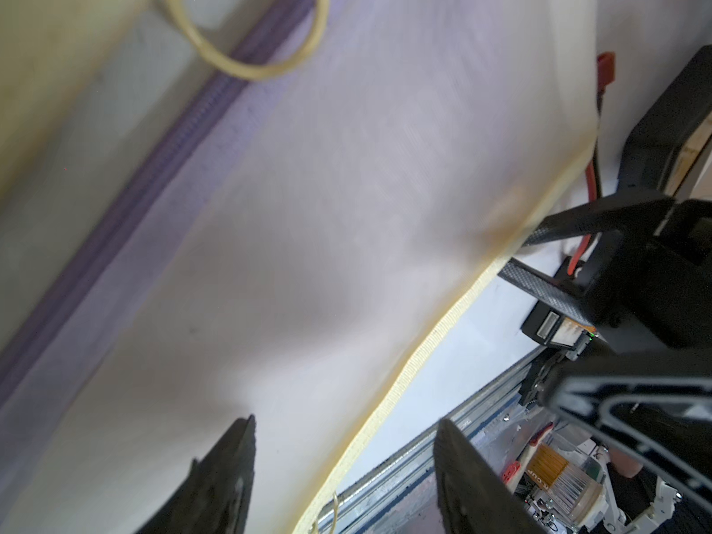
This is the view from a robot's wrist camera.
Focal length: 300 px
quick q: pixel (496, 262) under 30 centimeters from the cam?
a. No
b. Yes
b.
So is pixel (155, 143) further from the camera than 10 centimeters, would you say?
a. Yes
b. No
b.
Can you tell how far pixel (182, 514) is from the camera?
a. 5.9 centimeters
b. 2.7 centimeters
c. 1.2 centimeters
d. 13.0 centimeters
a.
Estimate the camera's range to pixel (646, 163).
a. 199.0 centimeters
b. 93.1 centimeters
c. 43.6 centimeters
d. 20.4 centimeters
d.
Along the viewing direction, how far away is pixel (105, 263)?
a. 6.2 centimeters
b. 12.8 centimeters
a.
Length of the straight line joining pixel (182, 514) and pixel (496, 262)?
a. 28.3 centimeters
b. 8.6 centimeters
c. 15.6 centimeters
c.
